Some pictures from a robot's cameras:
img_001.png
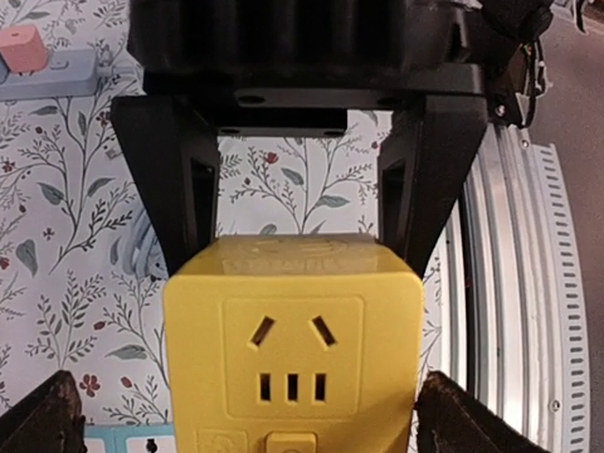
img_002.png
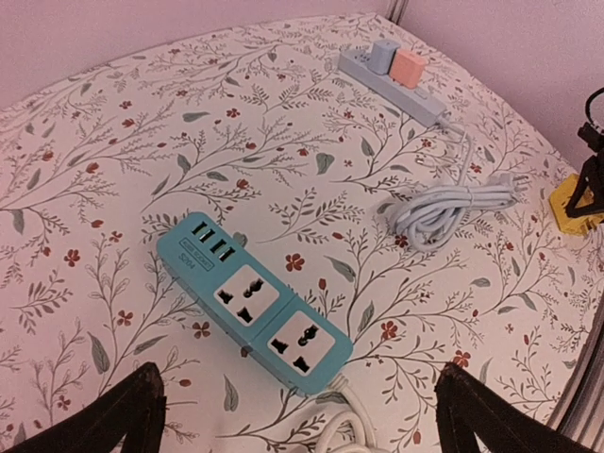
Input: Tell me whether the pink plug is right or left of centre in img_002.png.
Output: Right
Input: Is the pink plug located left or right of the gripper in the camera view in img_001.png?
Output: Left
